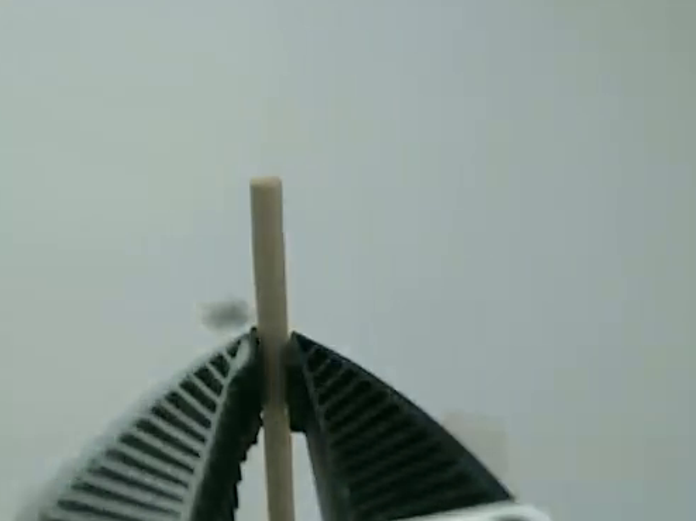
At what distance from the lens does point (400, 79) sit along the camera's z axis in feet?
1.941

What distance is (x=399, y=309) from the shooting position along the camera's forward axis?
520 millimetres

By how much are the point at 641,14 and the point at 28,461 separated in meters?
0.681

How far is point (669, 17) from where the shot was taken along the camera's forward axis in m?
0.651

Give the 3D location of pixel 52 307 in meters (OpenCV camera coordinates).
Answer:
(-0.224, 0.036, 0.477)

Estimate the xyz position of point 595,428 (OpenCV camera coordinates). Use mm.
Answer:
(193, 132, 513)

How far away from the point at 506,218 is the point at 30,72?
434 millimetres

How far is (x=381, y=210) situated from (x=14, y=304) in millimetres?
299

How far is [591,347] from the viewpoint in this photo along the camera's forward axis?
20.99 inches

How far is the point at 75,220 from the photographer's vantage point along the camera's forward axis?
502 millimetres

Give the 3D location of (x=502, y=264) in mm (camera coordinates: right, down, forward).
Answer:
(131, 3, 544)

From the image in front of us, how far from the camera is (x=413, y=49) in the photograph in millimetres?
604

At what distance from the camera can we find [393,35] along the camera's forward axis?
60.6 cm

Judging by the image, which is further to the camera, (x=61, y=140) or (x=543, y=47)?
(x=543, y=47)

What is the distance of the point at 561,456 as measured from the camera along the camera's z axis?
1.649ft

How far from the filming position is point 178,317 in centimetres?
48.9

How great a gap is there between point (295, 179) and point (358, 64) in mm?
136

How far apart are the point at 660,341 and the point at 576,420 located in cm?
10.3

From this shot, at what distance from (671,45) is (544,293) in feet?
0.999
